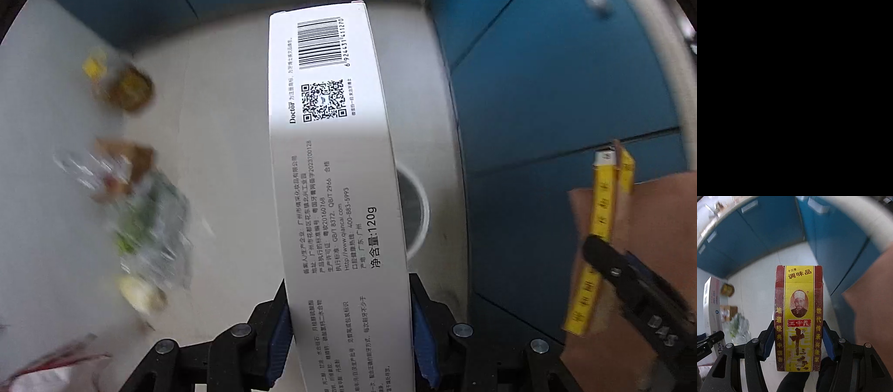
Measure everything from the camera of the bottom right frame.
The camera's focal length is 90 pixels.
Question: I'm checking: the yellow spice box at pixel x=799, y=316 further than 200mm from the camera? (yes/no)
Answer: No

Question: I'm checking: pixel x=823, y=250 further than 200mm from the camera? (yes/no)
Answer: Yes

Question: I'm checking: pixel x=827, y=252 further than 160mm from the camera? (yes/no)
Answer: Yes

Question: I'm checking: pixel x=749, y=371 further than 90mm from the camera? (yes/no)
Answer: No

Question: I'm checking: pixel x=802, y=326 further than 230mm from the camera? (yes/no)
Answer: No

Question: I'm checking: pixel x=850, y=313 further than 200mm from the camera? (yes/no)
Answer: Yes

